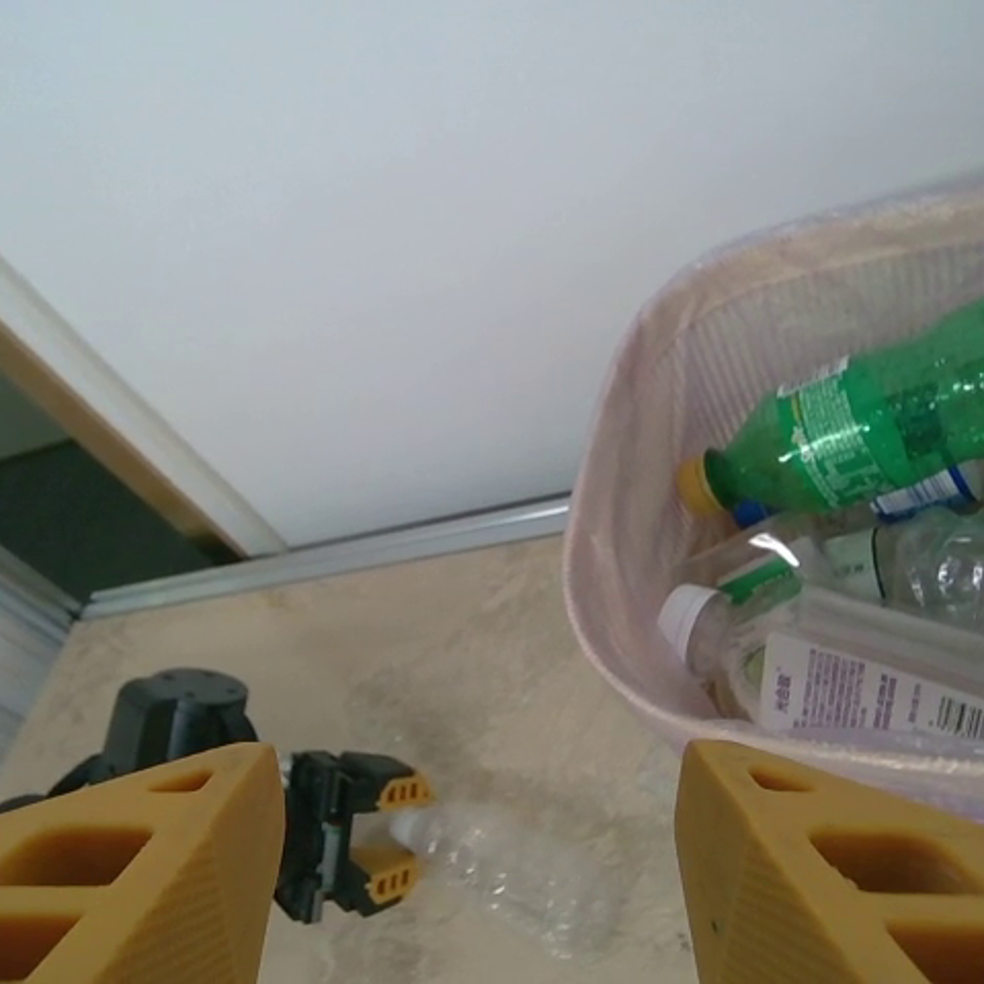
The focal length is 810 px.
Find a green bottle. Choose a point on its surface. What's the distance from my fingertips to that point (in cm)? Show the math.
Where the fingertips would meet: at (480, 778), depth ≈ 9.4 cm
Green bottle: at (964, 390), depth ≈ 30.8 cm
Forward = object depth − fingertip depth = 30.8 − 9.4 = 21.4 cm
Right of the fingertips ≈ 18.7 cm
Down from the fingertips ≈ -7.1 cm
Total distance = √(forward² + right² + down²) = √(21.4² + 18.7² + (-7.1)²) = 29.3 cm
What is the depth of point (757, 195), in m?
0.567
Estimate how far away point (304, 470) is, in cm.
88.4
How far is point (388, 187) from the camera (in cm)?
60.7
